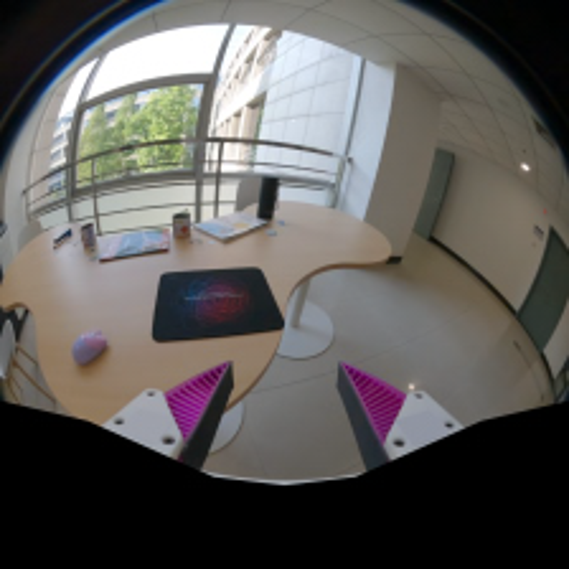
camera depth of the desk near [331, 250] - 88 cm
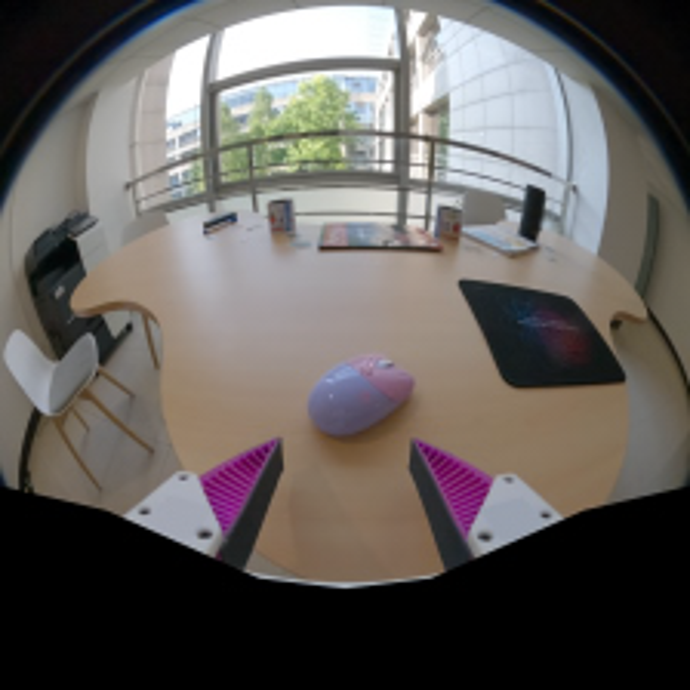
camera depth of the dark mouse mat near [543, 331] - 33 cm
